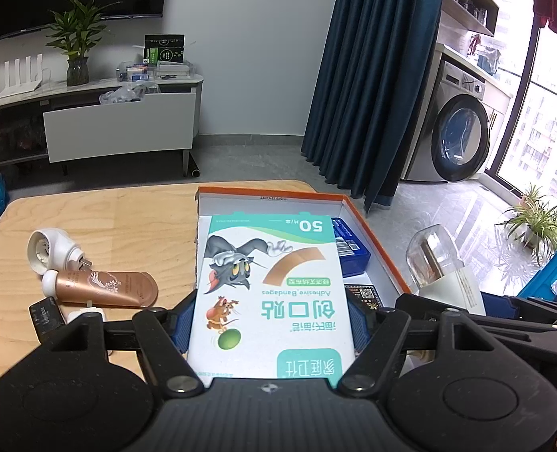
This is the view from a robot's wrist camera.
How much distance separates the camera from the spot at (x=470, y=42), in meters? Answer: 1.914 m
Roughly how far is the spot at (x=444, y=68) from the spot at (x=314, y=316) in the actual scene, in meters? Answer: 1.778 m
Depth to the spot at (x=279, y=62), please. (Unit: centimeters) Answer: 148.7 cm
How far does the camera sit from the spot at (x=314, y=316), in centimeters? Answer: 12.2 cm
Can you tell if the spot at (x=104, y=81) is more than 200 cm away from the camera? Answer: no
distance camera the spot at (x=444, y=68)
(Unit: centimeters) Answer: 131.8 cm
